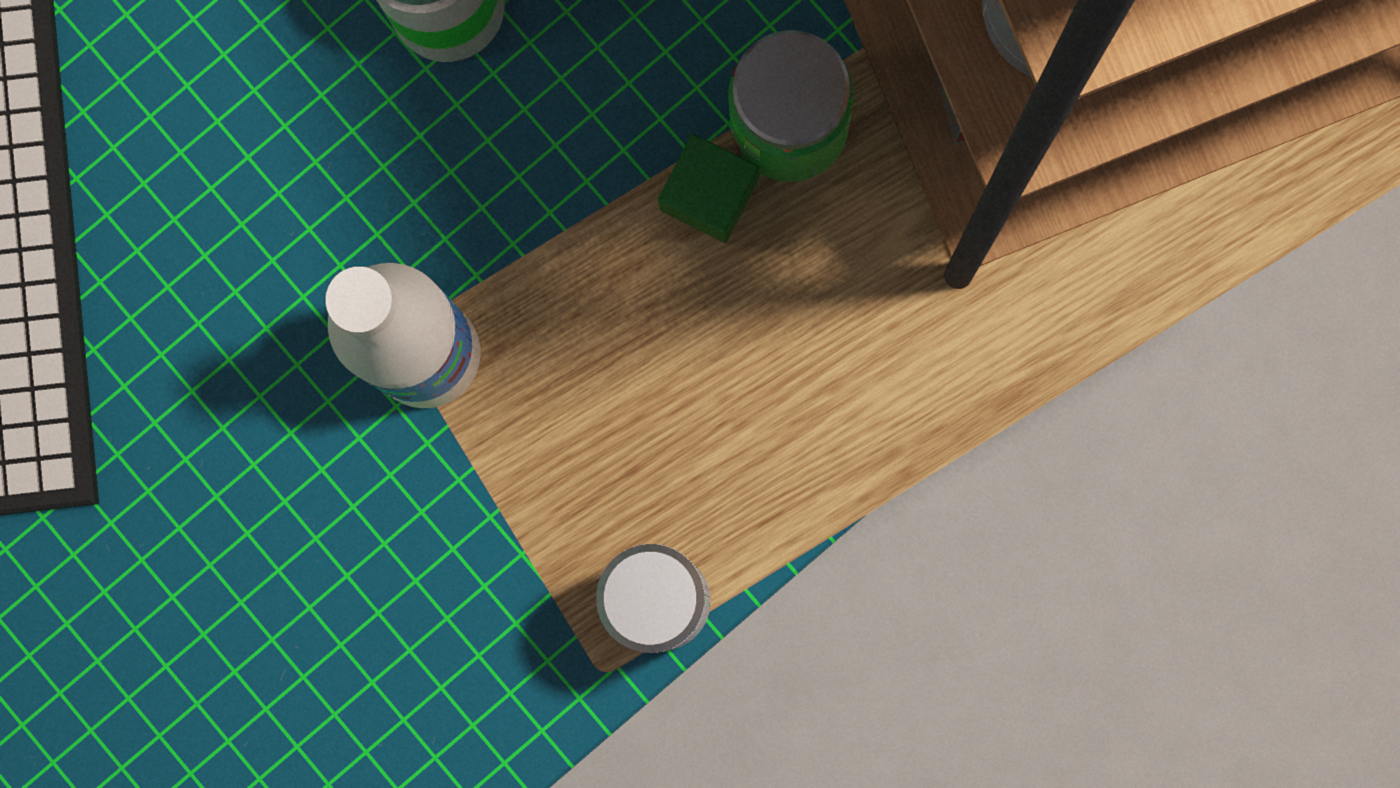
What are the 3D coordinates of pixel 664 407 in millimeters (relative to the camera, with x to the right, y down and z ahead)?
(-19, 7, 1401)

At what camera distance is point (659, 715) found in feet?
7.59

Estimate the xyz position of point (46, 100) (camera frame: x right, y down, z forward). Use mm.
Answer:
(-357, -160, 1411)

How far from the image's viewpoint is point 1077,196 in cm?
139.9

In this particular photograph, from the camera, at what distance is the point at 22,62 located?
1411 mm

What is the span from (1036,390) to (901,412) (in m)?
0.07

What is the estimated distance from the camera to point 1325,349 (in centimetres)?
232.8

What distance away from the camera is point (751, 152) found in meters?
1.36

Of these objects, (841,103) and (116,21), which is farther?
(116,21)

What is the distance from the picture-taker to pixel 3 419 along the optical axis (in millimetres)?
1393

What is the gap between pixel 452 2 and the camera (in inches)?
51.31

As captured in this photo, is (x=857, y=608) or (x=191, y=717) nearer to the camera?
(x=191, y=717)

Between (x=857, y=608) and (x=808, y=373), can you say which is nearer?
(x=808, y=373)

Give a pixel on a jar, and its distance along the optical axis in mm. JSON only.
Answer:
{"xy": [790, 105], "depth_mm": 1312}

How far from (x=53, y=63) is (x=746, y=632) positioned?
3.488ft

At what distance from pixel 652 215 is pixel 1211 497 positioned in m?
1.05

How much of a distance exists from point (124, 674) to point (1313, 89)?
28.20 inches

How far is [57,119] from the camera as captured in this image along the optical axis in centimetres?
141.1

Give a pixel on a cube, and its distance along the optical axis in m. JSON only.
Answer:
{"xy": [708, 188], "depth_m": 1.371}
